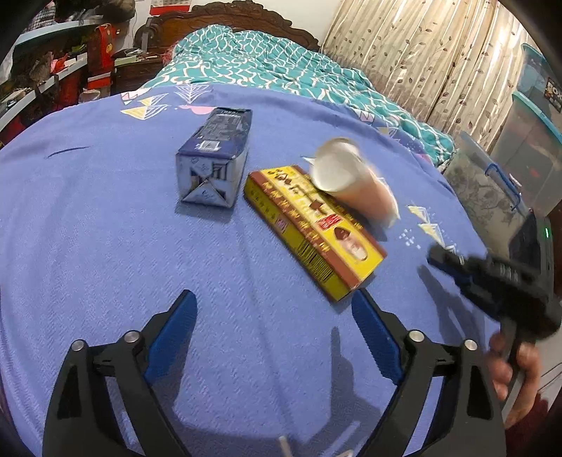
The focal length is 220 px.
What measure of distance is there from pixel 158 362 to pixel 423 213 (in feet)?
1.259

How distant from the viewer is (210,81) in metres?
0.408

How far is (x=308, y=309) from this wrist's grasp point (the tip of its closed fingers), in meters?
0.030

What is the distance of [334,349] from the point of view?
0.128 m

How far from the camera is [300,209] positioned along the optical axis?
0.167m

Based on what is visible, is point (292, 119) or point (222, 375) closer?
point (222, 375)

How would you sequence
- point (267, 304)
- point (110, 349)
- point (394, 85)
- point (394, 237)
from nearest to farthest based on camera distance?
1. point (110, 349)
2. point (267, 304)
3. point (394, 237)
4. point (394, 85)

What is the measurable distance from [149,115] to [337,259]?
34.9 centimetres

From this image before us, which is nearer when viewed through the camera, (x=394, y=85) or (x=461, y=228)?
(x=461, y=228)

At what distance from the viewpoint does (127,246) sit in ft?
0.425

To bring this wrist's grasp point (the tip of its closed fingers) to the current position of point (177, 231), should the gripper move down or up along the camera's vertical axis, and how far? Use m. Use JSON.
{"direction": "up", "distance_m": 0.038}

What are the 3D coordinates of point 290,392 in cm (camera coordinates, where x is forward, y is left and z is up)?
(10.4, -0.9, -9.2)

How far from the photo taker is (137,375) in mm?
47

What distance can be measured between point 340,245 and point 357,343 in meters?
0.074

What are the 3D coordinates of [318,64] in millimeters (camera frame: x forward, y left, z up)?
(1418, -375, 1496)

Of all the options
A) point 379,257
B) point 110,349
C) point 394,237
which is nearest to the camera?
point 110,349

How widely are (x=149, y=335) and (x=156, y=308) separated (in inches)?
1.98

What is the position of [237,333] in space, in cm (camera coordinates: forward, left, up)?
(11.9, 2.3, -5.8)

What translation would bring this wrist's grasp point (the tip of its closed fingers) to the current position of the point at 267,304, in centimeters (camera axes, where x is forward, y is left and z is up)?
(0.6, 0.5, -1.0)

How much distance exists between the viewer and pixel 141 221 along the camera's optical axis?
0.477ft

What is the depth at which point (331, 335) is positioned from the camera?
134mm

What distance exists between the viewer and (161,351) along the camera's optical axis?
66mm

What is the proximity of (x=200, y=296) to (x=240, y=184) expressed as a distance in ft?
0.384

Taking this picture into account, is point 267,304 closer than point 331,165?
Yes

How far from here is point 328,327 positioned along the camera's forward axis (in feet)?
0.450

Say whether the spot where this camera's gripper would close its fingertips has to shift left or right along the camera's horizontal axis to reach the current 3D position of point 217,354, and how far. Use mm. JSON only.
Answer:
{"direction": "left", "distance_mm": 33}

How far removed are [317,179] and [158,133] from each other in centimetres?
21.7
